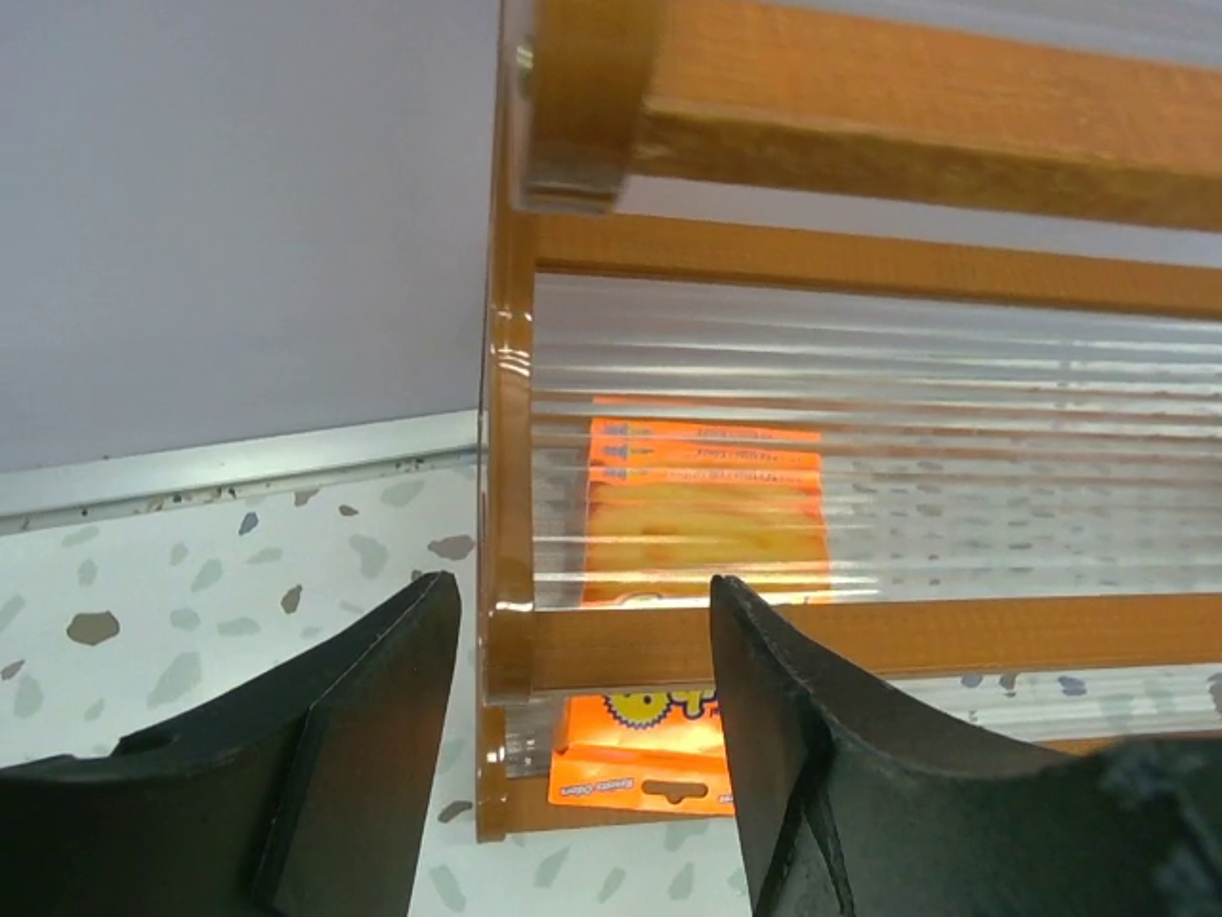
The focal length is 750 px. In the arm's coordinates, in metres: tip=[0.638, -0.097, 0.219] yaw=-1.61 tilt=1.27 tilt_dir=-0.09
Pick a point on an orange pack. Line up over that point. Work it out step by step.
Orange pack: at (709, 497)
Spot straight below the gripper: (566, 621)
Offset right in the picture ≈ 0.067 m
Offset up in the picture ≈ 0.075 m
Picture right, in the arm's axes = (cos(yaw), sin(yaw)) = (cos(-1.61), sin(-1.61)) = (-0.039, -0.999)
Picture up, in the arm's axes = (-sin(yaw), cos(yaw)) = (0.999, -0.039)
Move = offset right × picture right + offset up × picture up = 0.067 × (-0.039, -0.999) + 0.075 × (0.999, -0.039) = (0.072, -0.070) m
New position = tip + move = (0.638, -0.097) + (0.072, -0.070) = (0.710, -0.167) m
Distance to move = √(0.072² + (-0.070)²) = 0.100 m
Lined up before moving (within 0.02 m)? 0.100 ≥ 0.02, so no
